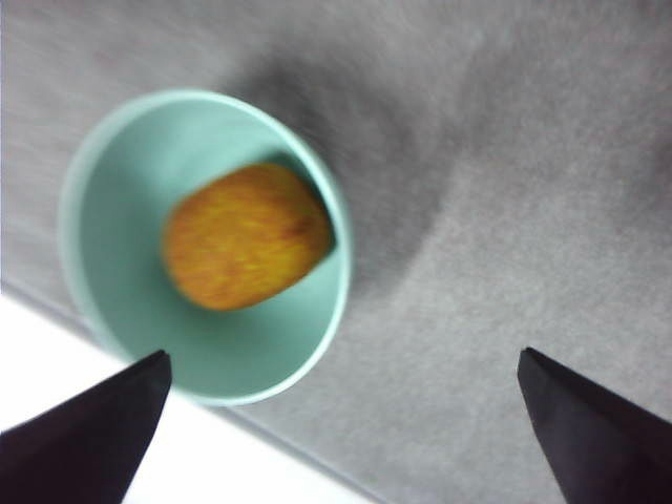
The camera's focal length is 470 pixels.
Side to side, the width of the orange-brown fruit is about 7.0 centimetres.
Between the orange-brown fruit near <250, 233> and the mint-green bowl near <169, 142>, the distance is 5.5 centimetres.
